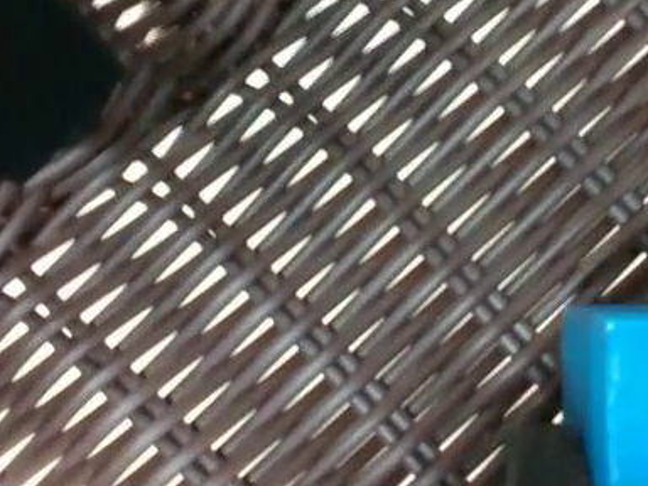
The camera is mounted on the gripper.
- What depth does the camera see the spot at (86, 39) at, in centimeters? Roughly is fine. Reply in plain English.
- From where the picture was taken, the spot at (86, 39) is about 13 cm away.
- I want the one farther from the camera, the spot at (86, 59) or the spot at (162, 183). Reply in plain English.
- Checking the spot at (86, 59) against the spot at (162, 183), the farther from the camera turns out to be the spot at (162, 183).
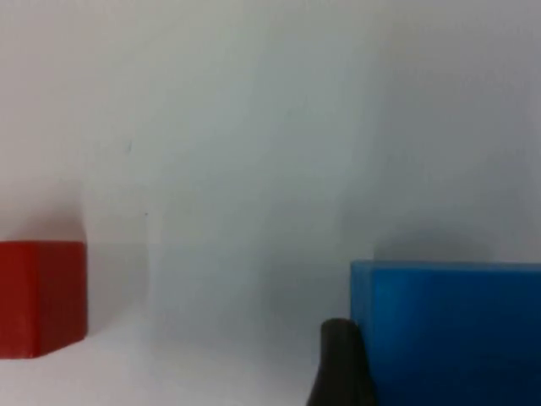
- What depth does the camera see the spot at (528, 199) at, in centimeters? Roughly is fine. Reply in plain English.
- From where the picture was taken, the spot at (528, 199) is about 15 cm away.
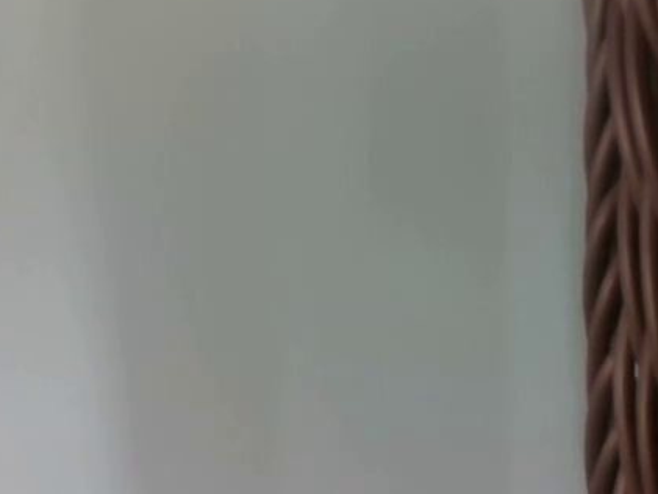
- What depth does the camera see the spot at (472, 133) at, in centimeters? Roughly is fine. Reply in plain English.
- From where the picture was taken, the spot at (472, 133) is about 26 cm away.
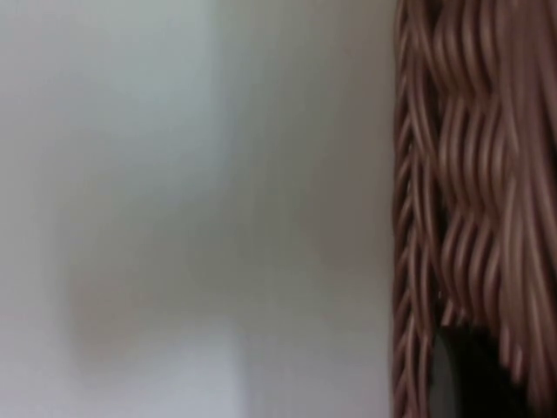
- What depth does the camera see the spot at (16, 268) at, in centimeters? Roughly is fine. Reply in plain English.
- From where the picture was taken, the spot at (16, 268) is about 11 cm away.
